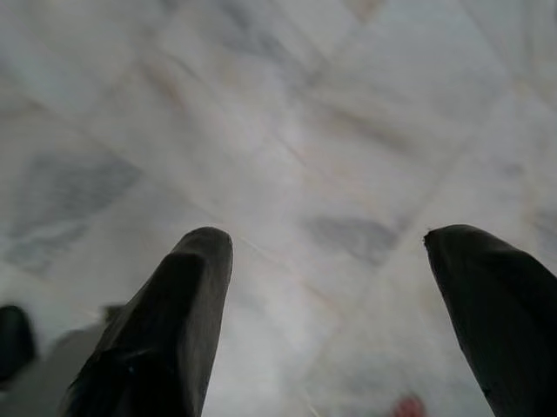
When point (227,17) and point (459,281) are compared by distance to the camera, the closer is point (459,281).
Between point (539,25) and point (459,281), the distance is 1.081 m.
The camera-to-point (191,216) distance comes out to 0.611 m.
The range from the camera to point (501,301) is 0.068 m.
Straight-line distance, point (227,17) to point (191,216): 0.373 m.
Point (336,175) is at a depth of 0.668 m.
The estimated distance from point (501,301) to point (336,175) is 0.607 m.
